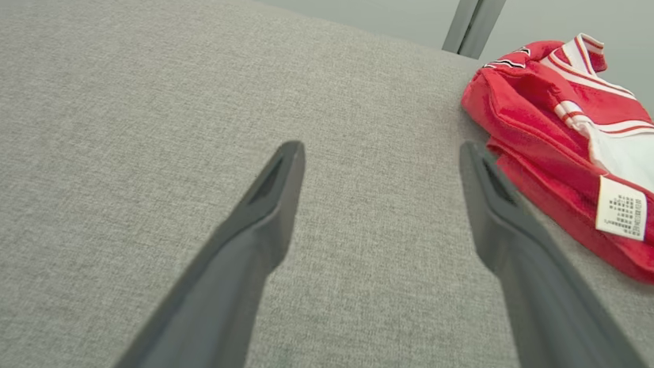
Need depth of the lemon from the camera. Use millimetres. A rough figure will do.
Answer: There isn't a lemon in this view.
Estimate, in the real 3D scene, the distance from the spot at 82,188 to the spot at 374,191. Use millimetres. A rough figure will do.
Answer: About 151 millimeters apart.
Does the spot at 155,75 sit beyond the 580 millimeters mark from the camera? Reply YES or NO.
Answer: NO
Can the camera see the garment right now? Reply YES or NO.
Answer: YES
